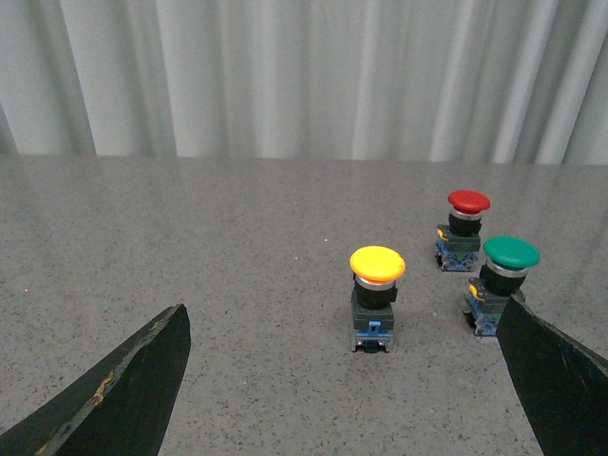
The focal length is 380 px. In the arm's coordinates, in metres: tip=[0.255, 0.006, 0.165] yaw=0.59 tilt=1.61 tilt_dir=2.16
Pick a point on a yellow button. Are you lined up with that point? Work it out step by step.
Yellow button: at (377, 297)
Spot straight below the gripper: below the picture
Offset right in the picture ≈ 0.044 m
Offset up in the picture ≈ 0.132 m
Picture right, in the arm's axes = (cos(yaw), sin(yaw)) = (cos(0.59), sin(0.59)) = (0.831, 0.556)
Picture up, in the arm's axes = (-sin(yaw), cos(yaw)) = (-0.556, 0.831)
Move = offset right * picture right + offset up * picture up = 0.044 * (0.831, 0.556) + 0.132 * (-0.556, 0.831) = (-0.037, 0.134) m
New position = tip + move = (0.255, 0.006) + (-0.037, 0.134) = (0.218, 0.140) m
Distance to move = sqrt((-0.037)^2 + 0.134^2) = 0.139 m
Lined up (within 0.02 m)? 0.139 >= 0.02, so no
